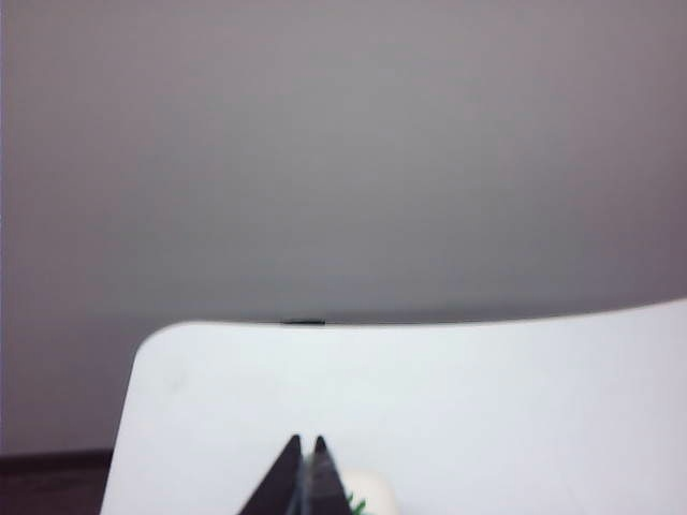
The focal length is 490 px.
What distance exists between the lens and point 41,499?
3.300 feet

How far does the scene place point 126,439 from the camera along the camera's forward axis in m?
0.380

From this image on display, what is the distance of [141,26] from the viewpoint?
0.634 meters

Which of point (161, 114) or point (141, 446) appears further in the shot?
point (161, 114)

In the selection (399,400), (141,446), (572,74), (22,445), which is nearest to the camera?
(141,446)

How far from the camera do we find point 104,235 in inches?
30.74

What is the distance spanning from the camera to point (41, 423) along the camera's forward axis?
988 millimetres

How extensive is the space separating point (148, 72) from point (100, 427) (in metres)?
0.748

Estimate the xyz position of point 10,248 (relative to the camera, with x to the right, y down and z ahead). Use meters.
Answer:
(-0.535, -0.016, 0.764)

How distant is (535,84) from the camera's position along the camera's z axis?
769 mm

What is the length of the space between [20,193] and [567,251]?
3.124ft

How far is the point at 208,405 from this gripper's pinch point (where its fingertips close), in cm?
35.2

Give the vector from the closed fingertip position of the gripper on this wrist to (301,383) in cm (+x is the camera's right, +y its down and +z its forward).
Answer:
(-3.8, 7.7, 35.4)

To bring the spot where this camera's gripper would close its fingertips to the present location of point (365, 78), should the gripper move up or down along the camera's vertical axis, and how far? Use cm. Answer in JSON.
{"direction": "up", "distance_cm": 30.3}

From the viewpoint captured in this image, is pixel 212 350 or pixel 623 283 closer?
pixel 212 350

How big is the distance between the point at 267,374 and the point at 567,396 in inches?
11.30

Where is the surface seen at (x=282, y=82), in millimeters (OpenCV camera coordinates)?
(-100, -254, 701)

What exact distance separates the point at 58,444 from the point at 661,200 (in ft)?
4.336

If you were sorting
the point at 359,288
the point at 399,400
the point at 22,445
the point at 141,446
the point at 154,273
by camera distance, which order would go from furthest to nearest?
the point at 22,445 → the point at 359,288 → the point at 154,273 → the point at 399,400 → the point at 141,446

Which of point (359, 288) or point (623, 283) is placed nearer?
point (359, 288)

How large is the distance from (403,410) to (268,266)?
490mm

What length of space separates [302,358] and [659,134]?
30.43 inches

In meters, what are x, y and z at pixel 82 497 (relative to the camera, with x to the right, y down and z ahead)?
(-0.566, 0.499, 1.021)

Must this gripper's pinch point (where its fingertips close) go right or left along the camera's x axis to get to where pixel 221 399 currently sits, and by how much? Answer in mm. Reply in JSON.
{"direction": "left", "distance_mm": 104}

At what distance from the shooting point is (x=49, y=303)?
2.730 ft

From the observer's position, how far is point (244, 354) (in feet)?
1.550

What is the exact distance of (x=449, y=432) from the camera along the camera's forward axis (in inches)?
16.49
